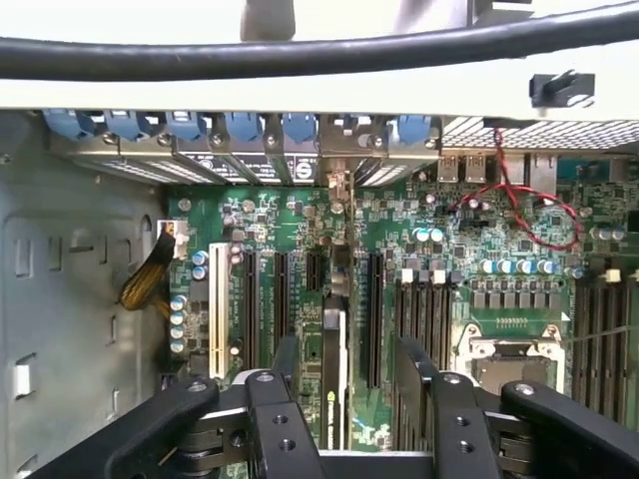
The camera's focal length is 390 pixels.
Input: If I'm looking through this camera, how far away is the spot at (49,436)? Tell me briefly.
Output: From the viewpoint of this photo, the spot at (49,436) is 15.3 cm away.
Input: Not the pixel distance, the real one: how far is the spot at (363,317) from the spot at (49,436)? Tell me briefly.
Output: The distance of the spot at (363,317) from the spot at (49,436) is about 17.7 cm.
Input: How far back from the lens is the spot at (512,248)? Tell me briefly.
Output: The depth of the spot at (512,248) is 26.4 cm.
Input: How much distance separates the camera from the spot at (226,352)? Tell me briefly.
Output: The spot at (226,352) lies at roughly 25.2 cm from the camera.
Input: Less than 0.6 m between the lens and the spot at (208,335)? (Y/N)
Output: Y
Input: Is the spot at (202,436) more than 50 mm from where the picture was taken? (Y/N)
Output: Y
